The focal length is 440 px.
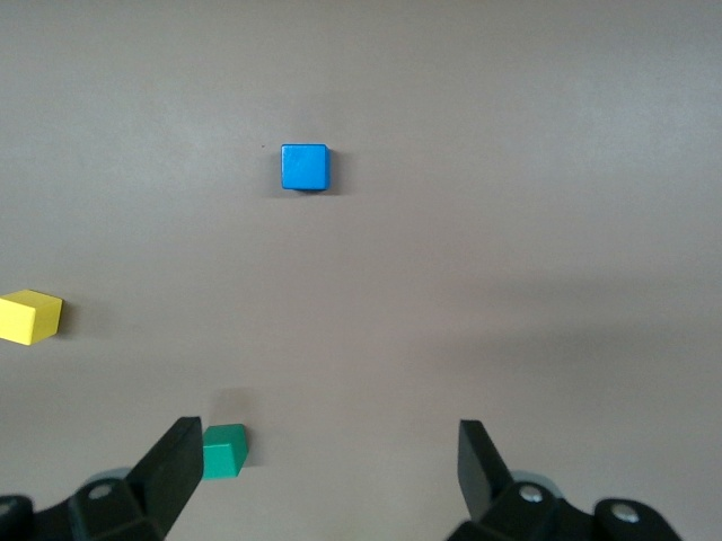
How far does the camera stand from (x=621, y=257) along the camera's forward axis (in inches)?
21.47

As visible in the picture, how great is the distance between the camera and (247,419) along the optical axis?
0.595 metres

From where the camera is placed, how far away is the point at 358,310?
0.564m

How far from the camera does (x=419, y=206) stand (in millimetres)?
539

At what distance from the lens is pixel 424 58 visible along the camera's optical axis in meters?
0.509

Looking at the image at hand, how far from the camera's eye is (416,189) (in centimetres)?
53.6

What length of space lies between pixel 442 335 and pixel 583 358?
18.9cm

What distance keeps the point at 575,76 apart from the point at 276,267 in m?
0.427

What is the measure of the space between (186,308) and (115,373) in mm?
140

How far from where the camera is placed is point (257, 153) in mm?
531

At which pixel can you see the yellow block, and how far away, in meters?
(28, 316), 0.518 meters

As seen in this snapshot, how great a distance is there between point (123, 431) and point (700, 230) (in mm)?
803

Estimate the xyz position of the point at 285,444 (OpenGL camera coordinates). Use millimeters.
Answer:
(-107, -238, -601)

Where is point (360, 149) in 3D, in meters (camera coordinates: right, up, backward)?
(-0.004, 0.149, -0.528)

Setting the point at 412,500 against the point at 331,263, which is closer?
the point at 331,263

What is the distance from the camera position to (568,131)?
52.0 cm

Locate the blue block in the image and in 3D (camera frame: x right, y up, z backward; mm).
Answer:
(306,168), at (-64, 115, -483)

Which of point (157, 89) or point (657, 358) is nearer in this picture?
point (157, 89)

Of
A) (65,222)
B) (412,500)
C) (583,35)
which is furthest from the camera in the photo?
(412,500)
